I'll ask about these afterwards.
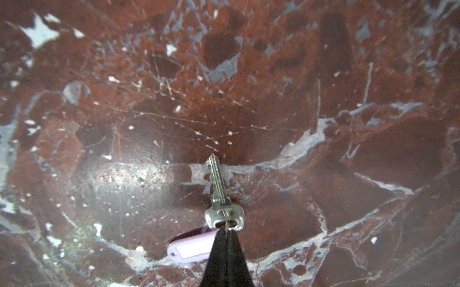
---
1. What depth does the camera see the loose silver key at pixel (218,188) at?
The loose silver key at pixel (218,188) is at a depth of 10.0 cm.
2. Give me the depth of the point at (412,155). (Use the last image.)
The picture puts the point at (412,155) at a depth of 10.9 cm.
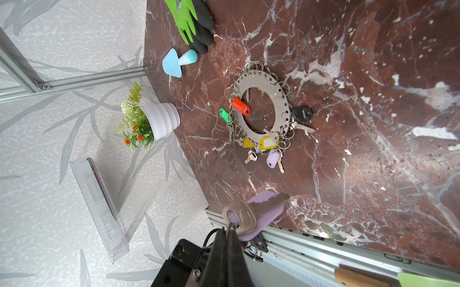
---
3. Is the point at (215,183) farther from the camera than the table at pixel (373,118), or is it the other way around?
Out of the point at (215,183) and the table at pixel (373,118), the one further from the camera is the point at (215,183).
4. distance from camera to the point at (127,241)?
The point at (127,241) sits 60.1 cm from the camera.
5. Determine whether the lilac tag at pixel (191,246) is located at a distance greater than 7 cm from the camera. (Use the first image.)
Yes
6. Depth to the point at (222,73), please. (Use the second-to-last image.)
Measured from the camera, the point at (222,73) is 7.9 cm away.
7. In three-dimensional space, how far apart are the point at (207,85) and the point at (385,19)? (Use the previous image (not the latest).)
Between the point at (207,85) and the point at (385,19), the distance is 9.1 cm.
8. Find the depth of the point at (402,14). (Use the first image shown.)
From the lens, the point at (402,14) is about 7.9 cm away.
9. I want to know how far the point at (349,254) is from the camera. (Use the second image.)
The camera's distance to the point at (349,254) comes out to 27.6 cm.
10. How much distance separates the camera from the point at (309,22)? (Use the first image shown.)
The point at (309,22) has a depth from the camera of 7.6 cm.
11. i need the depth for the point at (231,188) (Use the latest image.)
Looking through the camera, the point at (231,188) is about 52.6 cm away.
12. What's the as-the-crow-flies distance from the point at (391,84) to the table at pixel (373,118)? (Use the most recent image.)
The real-world distance between the point at (391,84) and the table at pixel (373,118) is approximately 3.7 cm.
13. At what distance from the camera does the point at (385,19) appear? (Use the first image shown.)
The z-distance from the camera to the point at (385,19) is 7.8 cm.
